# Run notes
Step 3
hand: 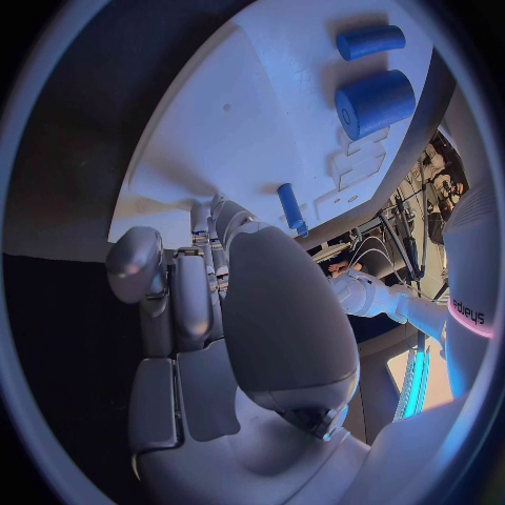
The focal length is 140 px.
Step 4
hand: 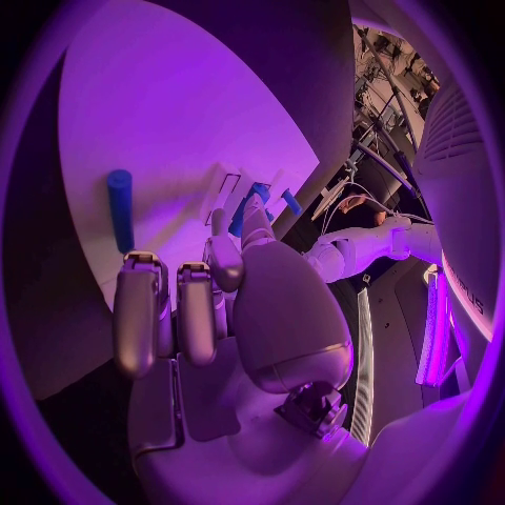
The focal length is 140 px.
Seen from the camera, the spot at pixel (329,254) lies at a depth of 336 mm.
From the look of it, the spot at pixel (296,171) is 238 mm from the camera.
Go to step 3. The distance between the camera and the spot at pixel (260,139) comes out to 96 mm.
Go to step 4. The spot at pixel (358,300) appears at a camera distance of 2406 mm.
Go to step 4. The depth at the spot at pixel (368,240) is 329 mm.
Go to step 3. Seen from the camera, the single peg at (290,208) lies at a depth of 135 mm.
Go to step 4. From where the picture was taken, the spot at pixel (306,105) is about 123 mm away.
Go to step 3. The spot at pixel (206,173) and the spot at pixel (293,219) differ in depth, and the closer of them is the spot at pixel (206,173).
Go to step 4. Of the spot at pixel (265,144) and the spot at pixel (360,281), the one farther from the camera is the spot at pixel (360,281).
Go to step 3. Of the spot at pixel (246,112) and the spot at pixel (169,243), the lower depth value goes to the spot at pixel (246,112).
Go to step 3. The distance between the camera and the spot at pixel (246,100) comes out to 65 mm.
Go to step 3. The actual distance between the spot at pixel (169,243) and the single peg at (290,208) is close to 186 mm.
